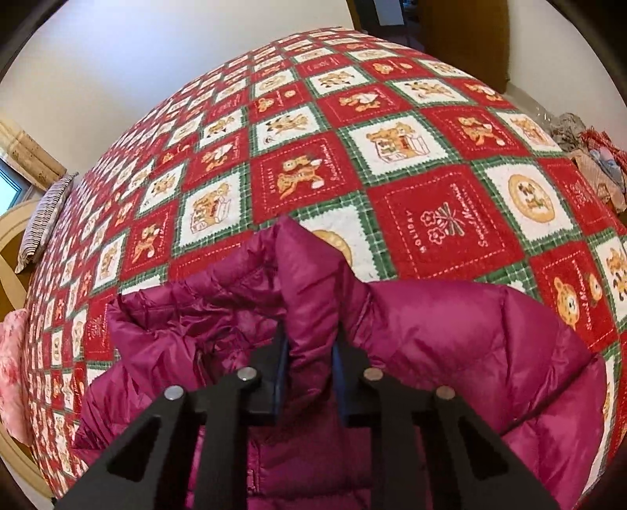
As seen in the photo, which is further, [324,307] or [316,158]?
[316,158]

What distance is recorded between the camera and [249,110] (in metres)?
0.311

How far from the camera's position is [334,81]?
0.278 m

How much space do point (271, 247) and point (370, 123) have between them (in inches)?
7.23

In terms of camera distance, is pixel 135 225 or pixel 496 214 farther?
pixel 135 225

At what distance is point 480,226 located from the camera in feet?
0.446

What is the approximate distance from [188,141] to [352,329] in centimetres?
40.1

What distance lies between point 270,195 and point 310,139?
81 mm

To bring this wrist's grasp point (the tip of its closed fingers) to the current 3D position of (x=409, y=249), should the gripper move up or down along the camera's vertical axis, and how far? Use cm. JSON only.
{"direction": "up", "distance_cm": 4.9}

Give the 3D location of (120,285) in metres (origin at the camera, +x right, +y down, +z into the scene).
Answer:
(-0.225, 0.022, 0.227)

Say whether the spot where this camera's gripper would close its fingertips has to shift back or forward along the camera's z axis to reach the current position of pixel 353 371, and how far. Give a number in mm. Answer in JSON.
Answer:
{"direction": "back", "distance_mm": 48}

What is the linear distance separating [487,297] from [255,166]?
23.3 centimetres

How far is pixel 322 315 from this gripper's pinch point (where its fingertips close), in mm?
30

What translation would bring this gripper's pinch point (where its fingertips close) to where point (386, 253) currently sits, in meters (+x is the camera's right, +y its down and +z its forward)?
(0.052, -0.046, 0.023)

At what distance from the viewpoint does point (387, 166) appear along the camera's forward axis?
181mm

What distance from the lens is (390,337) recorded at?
4.54 inches

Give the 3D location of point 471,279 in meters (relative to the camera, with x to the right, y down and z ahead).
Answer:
(0.105, 0.007, 0.126)

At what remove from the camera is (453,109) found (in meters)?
0.189

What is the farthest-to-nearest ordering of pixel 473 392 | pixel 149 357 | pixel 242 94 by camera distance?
pixel 242 94, pixel 149 357, pixel 473 392

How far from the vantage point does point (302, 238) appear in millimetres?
118

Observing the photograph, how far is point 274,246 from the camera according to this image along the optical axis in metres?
0.124

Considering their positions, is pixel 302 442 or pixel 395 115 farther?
pixel 395 115

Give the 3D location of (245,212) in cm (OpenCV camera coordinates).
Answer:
(-5.4, -5.0, 20.8)

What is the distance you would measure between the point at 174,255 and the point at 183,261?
19mm

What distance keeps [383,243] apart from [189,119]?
1.596ft

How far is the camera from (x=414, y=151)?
0.588ft

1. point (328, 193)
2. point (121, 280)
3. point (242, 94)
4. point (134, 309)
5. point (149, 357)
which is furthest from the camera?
point (242, 94)
